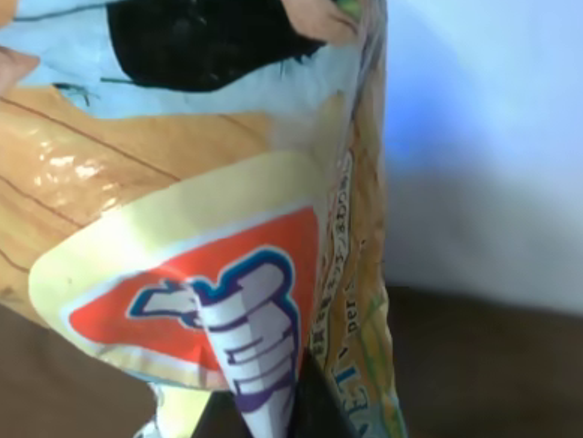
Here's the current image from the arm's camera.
Prompt: How far off is pixel (490, 83) from whoever took this picture?
Response: approx. 27.2 cm

Prompt: How far off is pixel (534, 272) from whoever took this picture?
Response: approx. 34.8 cm

Prompt: How far off is pixel (474, 92) from whoever took this picture?
Response: approx. 27.8 cm

Prompt: How far off is pixel (484, 15) from whoever took this picture?
Response: approx. 25.1 cm

Prompt: How far off is pixel (532, 75) from whoever took this picture?
Response: approx. 26.3 cm

